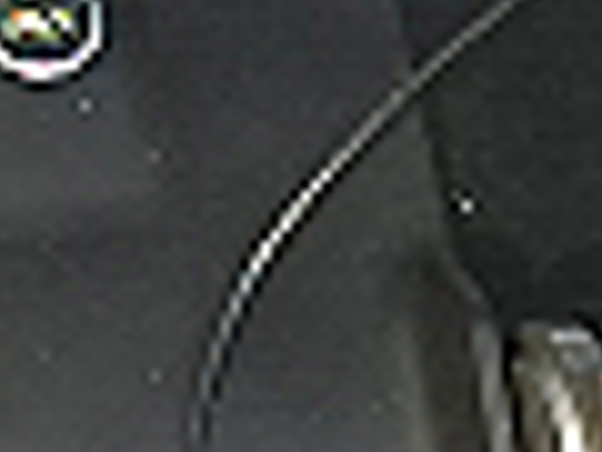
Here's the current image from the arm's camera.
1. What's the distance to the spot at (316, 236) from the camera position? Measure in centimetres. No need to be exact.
44 centimetres.
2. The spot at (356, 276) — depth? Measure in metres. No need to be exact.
0.43 metres.
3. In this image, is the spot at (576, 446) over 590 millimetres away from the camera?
No.
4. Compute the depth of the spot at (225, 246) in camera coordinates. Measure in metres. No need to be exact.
0.43 metres.
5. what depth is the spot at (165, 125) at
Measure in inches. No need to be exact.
18 inches.
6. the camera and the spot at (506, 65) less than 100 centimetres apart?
Yes.
